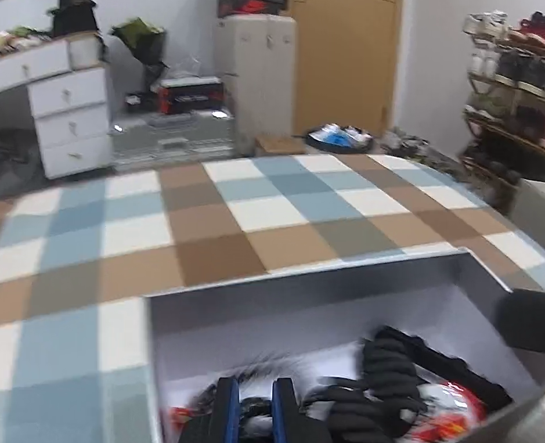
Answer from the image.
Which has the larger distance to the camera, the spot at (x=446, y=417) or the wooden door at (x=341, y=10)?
The wooden door.
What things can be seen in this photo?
An open box with black items inside, a checked cloth, white drawers, a door and a shoe rack.
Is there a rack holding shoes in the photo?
Yes, there is.
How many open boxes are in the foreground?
One.
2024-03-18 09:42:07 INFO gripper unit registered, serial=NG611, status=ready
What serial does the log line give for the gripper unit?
The log line gives the serial as NG611.
